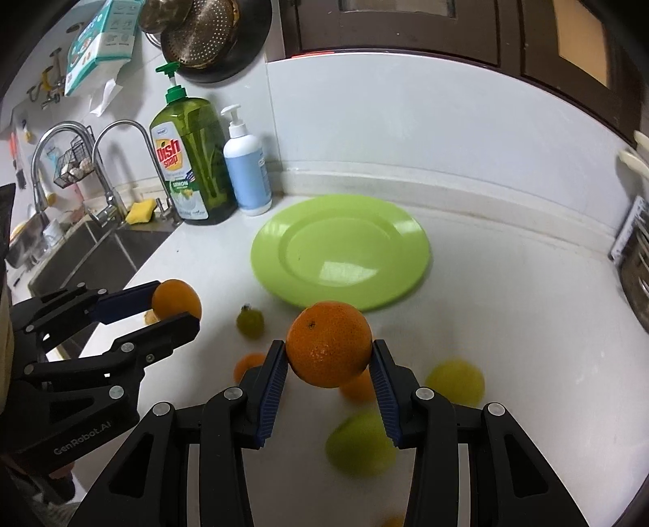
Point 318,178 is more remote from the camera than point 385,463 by 28 cm.
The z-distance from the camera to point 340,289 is 27 cm.
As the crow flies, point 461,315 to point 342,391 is 15 cm.
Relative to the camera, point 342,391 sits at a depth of 18 cm.
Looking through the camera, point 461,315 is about 24 cm away.
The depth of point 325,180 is 40 cm.
